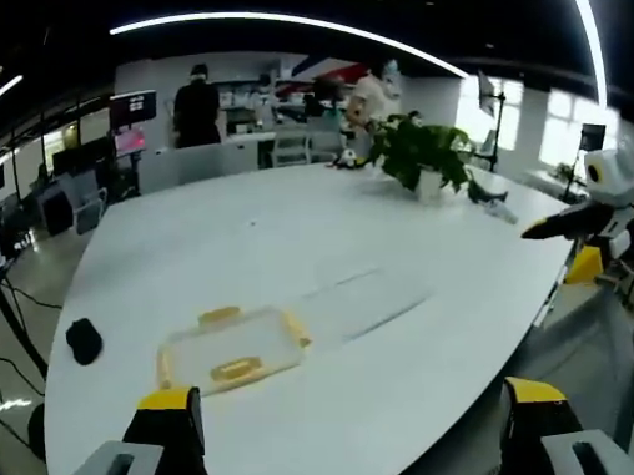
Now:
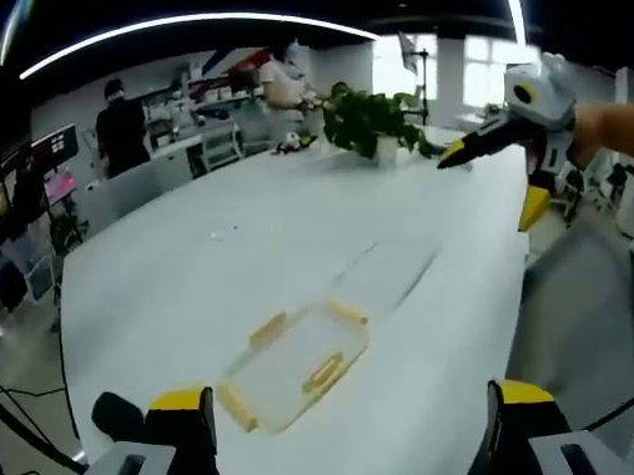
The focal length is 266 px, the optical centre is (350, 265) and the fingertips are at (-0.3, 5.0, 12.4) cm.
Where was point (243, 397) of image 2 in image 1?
[169, 362]
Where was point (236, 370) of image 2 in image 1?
[179, 340]
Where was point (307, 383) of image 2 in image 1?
[215, 371]
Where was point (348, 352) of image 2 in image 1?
[272, 361]
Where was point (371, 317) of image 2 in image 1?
[315, 340]
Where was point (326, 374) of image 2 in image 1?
[237, 372]
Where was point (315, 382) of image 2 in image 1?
[223, 373]
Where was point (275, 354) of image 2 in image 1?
[216, 339]
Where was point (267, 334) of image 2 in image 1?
[218, 321]
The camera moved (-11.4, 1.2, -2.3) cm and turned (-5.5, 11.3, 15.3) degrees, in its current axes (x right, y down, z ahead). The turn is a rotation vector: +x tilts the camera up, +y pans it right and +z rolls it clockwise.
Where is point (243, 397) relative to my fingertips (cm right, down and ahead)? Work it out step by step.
In image 1: (169, 362)
Lens distortion: too large to triangulate
Estimated depth ≈ 25.8 cm
Right of the camera ≈ -12.3 cm
Down from the camera ≈ 15.1 cm
Offset = (right, down, depth) - fingertips = (-12.3, 15.1, 25.8) - (-0.3, 5.0, 12.4) = (-12.0, 10.1, 13.4) cm
Would the fingertips close on that exact spot? no
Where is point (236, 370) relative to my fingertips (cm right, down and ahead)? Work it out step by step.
In image 1: (179, 340)
Lens distortion: too large to triangulate
Estimated depth ≈ 28.6 cm
Right of the camera ≈ -14.1 cm
Down from the camera ≈ 13.0 cm
Offset = (right, down, depth) - fingertips = (-14.1, 13.0, 28.6) - (-0.3, 5.0, 12.4) = (-13.8, 8.0, 16.2) cm
Would the fingertips close on that exact spot? no
